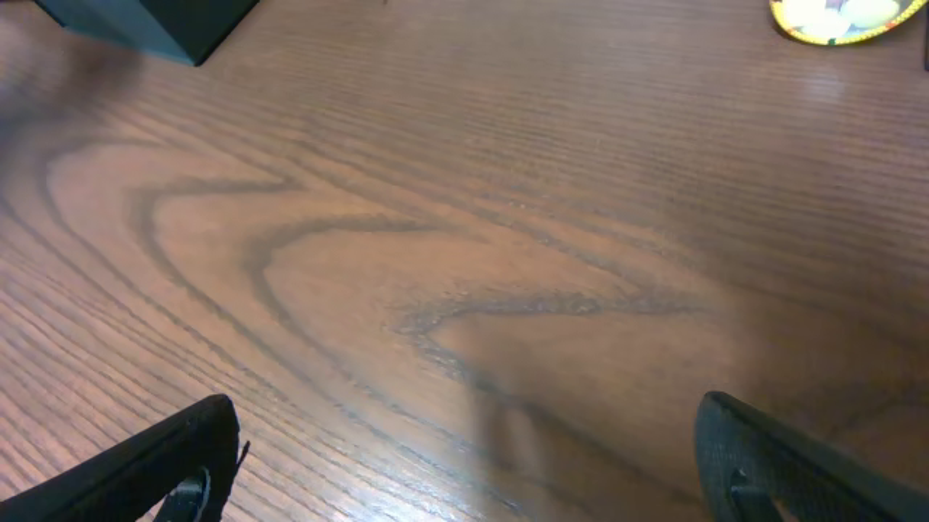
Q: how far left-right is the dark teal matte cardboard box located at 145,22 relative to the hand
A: Estimate: 20.2 cm left.
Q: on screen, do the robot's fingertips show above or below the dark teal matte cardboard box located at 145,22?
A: The robot's fingertips appear below the dark teal matte cardboard box located at 145,22 in the photo.
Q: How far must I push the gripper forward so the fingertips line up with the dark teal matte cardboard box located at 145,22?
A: It's 26.0 cm.
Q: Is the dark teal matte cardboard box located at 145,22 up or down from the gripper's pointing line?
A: The gripper should go up.
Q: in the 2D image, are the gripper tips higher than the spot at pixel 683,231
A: No.
